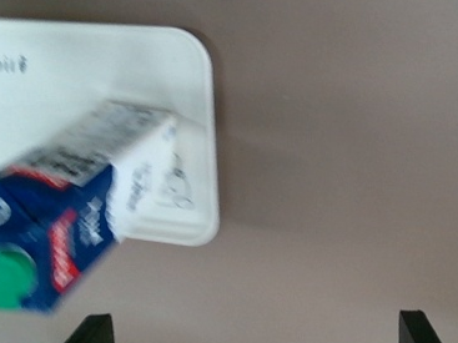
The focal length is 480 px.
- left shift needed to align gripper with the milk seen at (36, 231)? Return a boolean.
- true
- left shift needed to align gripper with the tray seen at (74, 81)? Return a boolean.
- true
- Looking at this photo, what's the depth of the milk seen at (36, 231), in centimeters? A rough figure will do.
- 29 cm
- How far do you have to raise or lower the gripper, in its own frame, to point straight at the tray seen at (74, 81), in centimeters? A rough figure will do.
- up by 8 cm
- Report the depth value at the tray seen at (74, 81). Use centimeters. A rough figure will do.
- 45 cm
